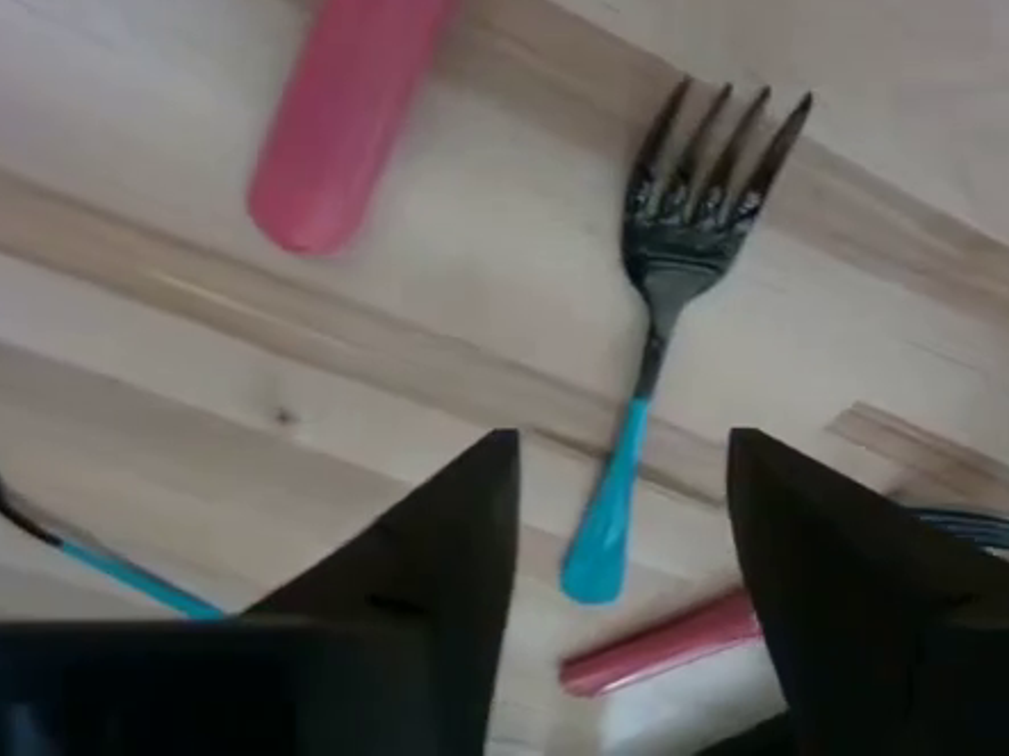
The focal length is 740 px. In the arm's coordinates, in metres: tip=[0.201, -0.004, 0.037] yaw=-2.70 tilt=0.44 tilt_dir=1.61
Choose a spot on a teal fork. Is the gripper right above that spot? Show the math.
Teal fork: at (659, 290)
Where the gripper would land: (667, 280)
Gap right in the picture: about -0.002 m
Gap up in the picture: about -0.002 m
Picture right, in the arm's axes = (cos(yaw), sin(yaw)) = (cos(-2.70), sin(-2.70)) = (-0.904, -0.427)
Picture up, in the arm's axes = (-sin(yaw), cos(yaw)) = (0.427, -0.904)
Move = gap right * picture right + gap up * picture up = -0.002 * (-0.904, -0.427) + (-0.002) * (0.427, -0.904) = (0.001, 0.003) m
Goal = tip + move = (0.201, -0.004) + (0.001, 0.003) = (0.202, -0.001) m
Distance to move = sqrt(0.001^2 + 0.003^2) = 0.003 m
Lined up (within 0.02 m)? 0.003 < 0.02, so yes
